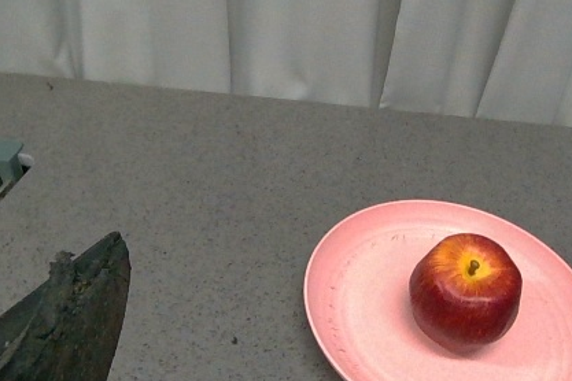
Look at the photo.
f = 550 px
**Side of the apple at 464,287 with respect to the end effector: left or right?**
right

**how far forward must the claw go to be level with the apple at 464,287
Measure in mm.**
200

